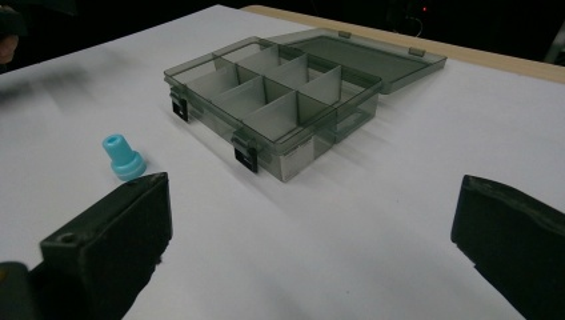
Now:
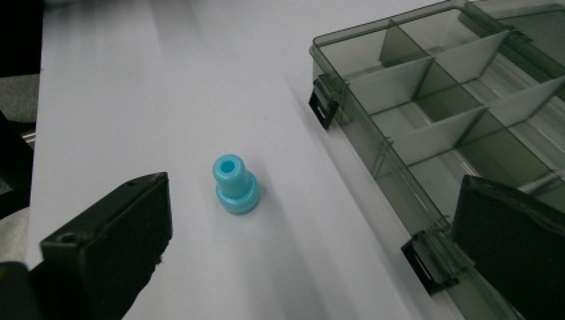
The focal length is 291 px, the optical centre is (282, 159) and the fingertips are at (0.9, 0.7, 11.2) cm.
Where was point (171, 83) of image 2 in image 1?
[72, 129]
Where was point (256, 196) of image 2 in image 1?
[141, 163]
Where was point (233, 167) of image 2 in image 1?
[117, 141]
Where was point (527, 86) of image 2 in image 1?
[316, 76]
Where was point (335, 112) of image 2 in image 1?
[186, 107]
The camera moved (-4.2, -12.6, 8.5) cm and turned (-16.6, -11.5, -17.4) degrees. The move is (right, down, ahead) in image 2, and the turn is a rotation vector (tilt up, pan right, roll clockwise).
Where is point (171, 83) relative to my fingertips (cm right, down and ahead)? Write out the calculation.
Same point in image 1: (72, 129)
Lens distortion: small
Without the rotation = (72, 129) rotated by (16.6, 11.5, 17.4) degrees = (164, -6)
Parallax in y = -6 - 83 = -89 px
Pixels from centre = -6 - 159 = -165 px
Depth = (focal length * move down - pixels from centre * move ahead) / parallax = (291 * (-12.6) - (-165) * 8.5) / (-89) = (-3666.6 - (-1402.5)) / (-89) = -2264.1 / (-89) = 25.4 cm
Right of the camera = (x - centre x) * depth / focal length = (171 - 282) * 25.4 / 291 = -9.7 cm
Down from the camera = (y - centre y) * depth / focal length = (83 - 159) * 25.4 / 291 = -6.6 cm
Offset = (right, down, depth) - fingertips = (-9.7, -6.6, 25.4) - (0.9, 0.7, 11.2) = (-10.6, -7.3, 14.2) cm
Between the fingers? no
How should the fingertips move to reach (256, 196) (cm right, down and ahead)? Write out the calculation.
Same point in image 1: (141, 163)
Lens distortion: small
Without the rotation = (141, 163) rotated by (16.6, 11.5, 17.4) degrees = (219, 47)
Parallax in y = 47 - 196 = -149 px
Pixels from centre = 47 - 159 = -112 px
Depth = (focal length * move down - pixels from centre * move ahead) / parallax = (291 * (-12.6) - (-112) * 8.5) / (-149) = (-3666.6 - (-952)) / (-149) = -2714.6 / (-149) = 18.2 cm
Right of the camera = (x - centre x) * depth / focal length = (256 - 282) * 18.2 / 291 = -1.6 cm
Down from the camera = (y - centre y) * depth / focal length = (196 - 159) * 18.2 / 291 = 2.3 cm
Offset = (right, down, depth) - fingertips = (-1.6, 2.3, 18.2) - (0.9, 0.7, 11.2) = (-2.5, 1.6, 7.0) cm
Between the fingers? no
